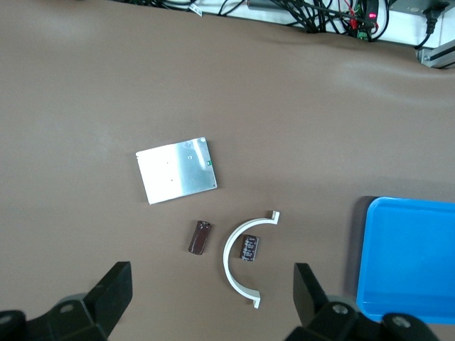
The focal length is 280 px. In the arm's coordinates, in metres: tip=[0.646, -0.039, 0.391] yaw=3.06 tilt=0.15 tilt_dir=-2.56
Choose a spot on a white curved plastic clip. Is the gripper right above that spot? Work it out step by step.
White curved plastic clip: pixel (252, 294)
Going straight down, the gripper lands at: (202, 205)
Offset right in the image ≈ 0.095 m
Offset up in the image ≈ -0.183 m
Image right, in the arm's axes = (cos(yaw), sin(yaw)) = (cos(3.06), sin(3.06)) = (-0.997, 0.082)
Image up, in the arm's axes = (-sin(yaw), cos(yaw)) = (-0.082, -0.997)
Move = offset right × image right + offset up × image up = 0.095 × (-0.997, 0.082) + (-0.183) × (-0.082, -0.997) = (-0.080, 0.190) m
Target = tip + move = (0.646, -0.039) + (-0.080, 0.190) = (0.566, 0.151) m
Distance to move = √((-0.080)² + 0.190²) = 0.206 m
Lined up (within 0.02 m)? 0.206 ≥ 0.02, so no
